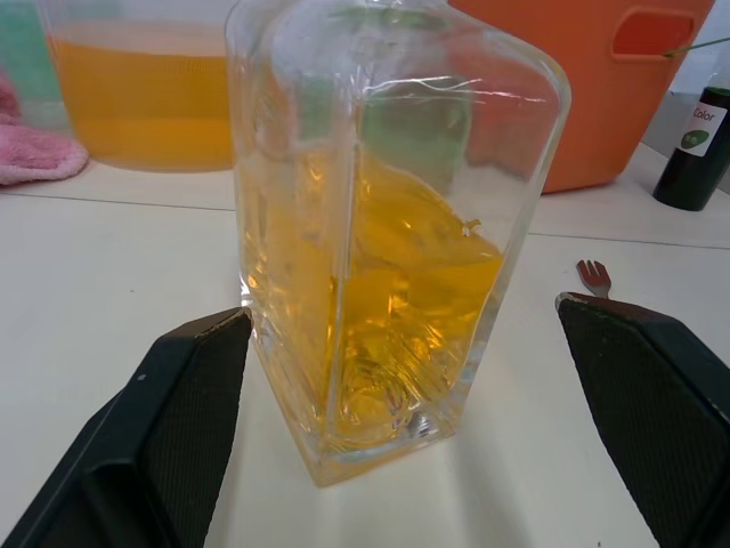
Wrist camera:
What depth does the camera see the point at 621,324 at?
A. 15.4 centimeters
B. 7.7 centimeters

B.

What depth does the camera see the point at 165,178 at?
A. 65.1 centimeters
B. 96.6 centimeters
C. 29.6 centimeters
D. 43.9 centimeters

C.

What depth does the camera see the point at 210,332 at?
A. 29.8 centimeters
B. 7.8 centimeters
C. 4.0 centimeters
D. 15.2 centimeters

B.

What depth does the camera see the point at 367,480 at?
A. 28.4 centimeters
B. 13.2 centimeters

B.

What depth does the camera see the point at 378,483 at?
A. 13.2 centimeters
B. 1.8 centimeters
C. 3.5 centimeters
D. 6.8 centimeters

A.

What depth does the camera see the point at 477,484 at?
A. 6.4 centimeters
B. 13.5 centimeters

B.

